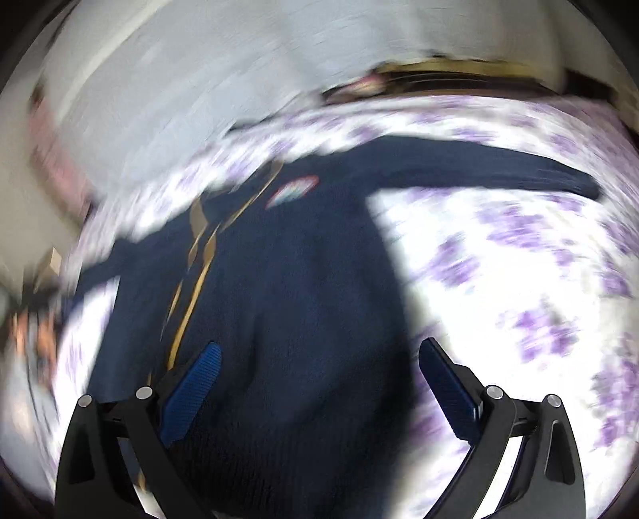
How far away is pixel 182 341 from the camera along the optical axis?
0.506ft

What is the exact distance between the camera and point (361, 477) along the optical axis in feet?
0.280

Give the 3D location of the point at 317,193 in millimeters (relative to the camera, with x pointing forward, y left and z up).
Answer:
(237, 4, 78)

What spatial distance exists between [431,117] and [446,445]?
38.7 centimetres

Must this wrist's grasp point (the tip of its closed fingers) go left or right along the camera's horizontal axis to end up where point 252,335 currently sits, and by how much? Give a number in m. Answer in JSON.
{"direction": "left", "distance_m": 0.044}

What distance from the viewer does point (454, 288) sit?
13.6 centimetres

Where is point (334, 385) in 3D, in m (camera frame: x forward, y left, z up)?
(0.118, -0.006, -0.059)

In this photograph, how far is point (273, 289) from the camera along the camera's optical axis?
0.548 ft

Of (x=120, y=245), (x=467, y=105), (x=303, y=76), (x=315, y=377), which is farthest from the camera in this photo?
(x=303, y=76)

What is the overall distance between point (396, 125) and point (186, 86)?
641mm

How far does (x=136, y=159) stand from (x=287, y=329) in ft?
3.155

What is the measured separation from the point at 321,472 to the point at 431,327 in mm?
97

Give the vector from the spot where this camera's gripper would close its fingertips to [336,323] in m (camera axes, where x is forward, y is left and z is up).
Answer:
(0.009, -0.007, 0.007)

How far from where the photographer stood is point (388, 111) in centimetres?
32.4

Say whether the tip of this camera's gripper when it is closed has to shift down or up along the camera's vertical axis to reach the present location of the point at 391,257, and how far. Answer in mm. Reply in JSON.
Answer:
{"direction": "up", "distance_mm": 46}

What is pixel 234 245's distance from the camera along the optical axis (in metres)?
0.218

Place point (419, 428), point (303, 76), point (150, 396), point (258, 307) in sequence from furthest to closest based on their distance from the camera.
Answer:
point (303, 76), point (258, 307), point (419, 428), point (150, 396)

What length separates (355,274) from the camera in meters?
0.158

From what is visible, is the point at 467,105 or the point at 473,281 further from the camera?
the point at 467,105

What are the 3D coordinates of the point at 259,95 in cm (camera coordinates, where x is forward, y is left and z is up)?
(52.4, 16.7, 47.6)

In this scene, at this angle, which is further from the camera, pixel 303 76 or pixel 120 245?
pixel 303 76

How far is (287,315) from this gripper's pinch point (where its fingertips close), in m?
0.031

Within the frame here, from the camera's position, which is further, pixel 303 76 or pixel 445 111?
pixel 303 76

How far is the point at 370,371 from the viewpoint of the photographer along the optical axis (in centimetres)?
11.9

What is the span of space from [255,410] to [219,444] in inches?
1.25

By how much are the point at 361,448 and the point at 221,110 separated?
79.3cm

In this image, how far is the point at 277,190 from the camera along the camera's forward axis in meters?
0.283
